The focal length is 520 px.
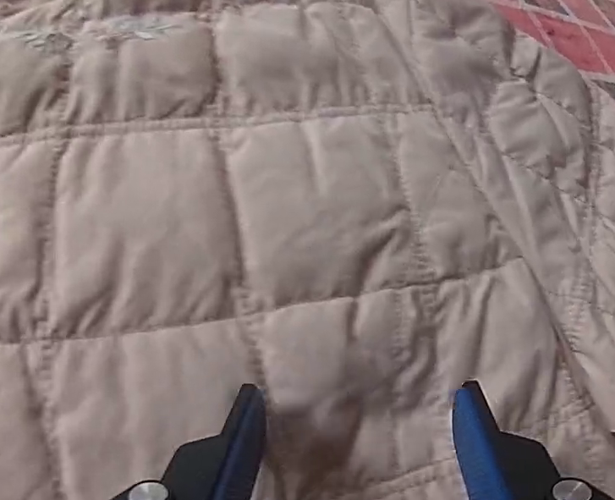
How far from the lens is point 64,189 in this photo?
134mm

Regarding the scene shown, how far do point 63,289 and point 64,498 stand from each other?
5.1 centimetres

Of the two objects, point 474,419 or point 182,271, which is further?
point 182,271

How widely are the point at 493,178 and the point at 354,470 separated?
0.366ft

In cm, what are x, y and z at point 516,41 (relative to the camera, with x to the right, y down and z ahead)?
(9.5, -9.8, 21.4)

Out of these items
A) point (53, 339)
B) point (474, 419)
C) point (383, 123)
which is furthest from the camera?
point (383, 123)

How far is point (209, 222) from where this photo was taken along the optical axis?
141 mm

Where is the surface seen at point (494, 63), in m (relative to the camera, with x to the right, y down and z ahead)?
(0.078, -0.081, 0.202)

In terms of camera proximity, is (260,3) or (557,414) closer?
(557,414)

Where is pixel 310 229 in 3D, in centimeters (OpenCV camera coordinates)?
(0.1, -0.6, 14.8)

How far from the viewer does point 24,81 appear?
0.14 m

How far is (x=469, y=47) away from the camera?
0.20 m

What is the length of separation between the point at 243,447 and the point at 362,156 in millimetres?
104

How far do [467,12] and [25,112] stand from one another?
0.612 ft

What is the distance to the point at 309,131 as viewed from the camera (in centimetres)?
16.3

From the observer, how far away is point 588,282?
0.16m

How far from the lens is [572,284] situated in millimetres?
163

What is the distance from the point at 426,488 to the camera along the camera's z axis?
123 millimetres

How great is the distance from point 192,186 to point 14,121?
62mm

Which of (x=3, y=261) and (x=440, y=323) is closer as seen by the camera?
(x=3, y=261)

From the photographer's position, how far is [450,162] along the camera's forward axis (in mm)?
172

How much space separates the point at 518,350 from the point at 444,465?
45 millimetres

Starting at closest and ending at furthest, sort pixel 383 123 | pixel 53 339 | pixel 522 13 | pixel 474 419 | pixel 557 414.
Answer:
pixel 474 419 < pixel 53 339 < pixel 557 414 < pixel 383 123 < pixel 522 13
